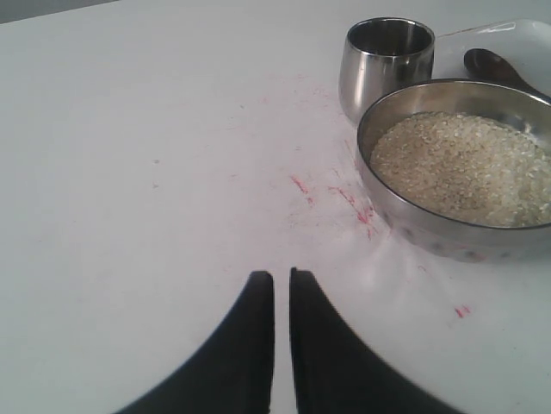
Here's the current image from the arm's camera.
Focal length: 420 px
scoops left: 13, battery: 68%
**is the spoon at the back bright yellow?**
no, the spoon is dark brown.

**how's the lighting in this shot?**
soft and fairly even

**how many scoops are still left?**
there are 13 scoops left.

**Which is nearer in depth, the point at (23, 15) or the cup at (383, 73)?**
The cup at (383, 73) sits closer.

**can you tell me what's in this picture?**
a white surface with some red marks holds a wide metal bowl of pale grains, a shiny metal cup and a dark spoon on a white tray, with two dark gripper fingers at the bottom.

